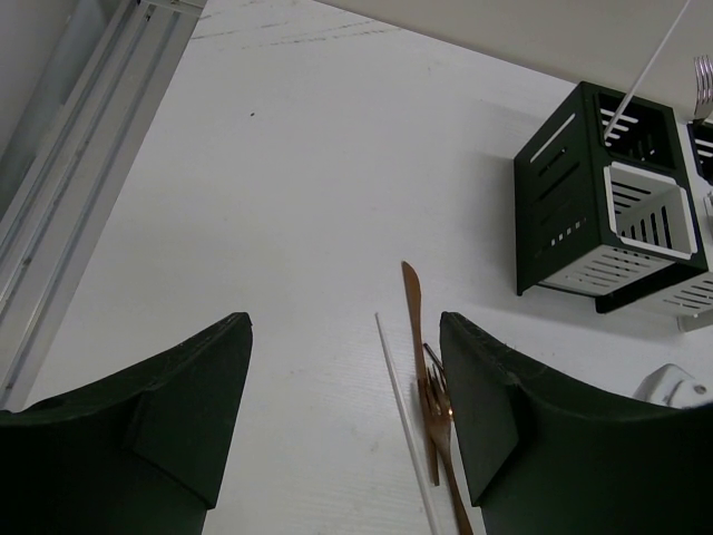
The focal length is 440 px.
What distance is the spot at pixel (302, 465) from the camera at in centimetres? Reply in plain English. Seen from the camera, the spot at pixel (302, 465) lies at a depth of 36.0 cm.
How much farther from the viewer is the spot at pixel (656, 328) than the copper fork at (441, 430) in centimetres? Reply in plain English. Depth-wise, the spot at pixel (656, 328) exceeds the copper fork at (441, 430) by 10.4 cm.
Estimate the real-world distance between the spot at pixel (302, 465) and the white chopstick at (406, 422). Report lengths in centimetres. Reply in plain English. The distance separating the spot at pixel (302, 465) and the white chopstick at (406, 422) is roughly 9.7 cm.
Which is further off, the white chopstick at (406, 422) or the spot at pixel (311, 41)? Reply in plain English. Out of the white chopstick at (406, 422) and the spot at pixel (311, 41), the one further from the camera is the spot at pixel (311, 41).
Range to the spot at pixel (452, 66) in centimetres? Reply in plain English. The distance from the camera to the spot at pixel (452, 66) is 58.6 cm.
